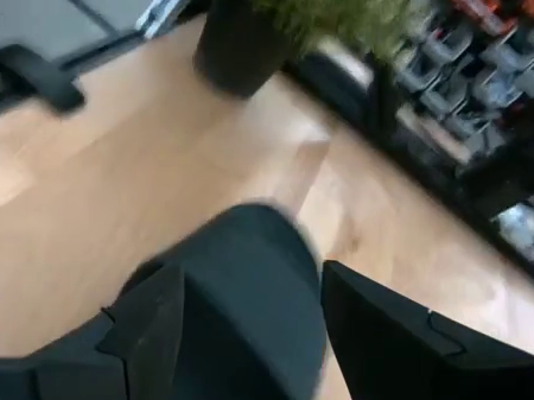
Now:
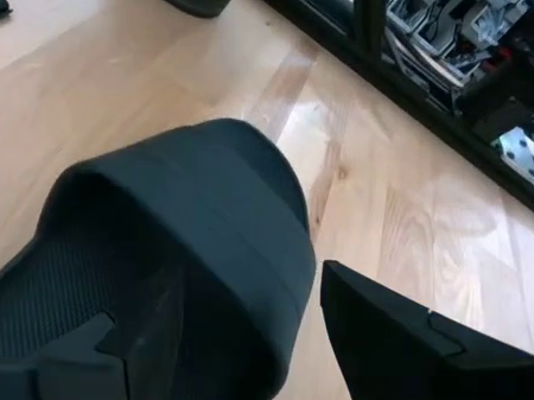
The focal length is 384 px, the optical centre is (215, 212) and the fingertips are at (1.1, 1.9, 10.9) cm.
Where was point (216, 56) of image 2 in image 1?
[248, 135]
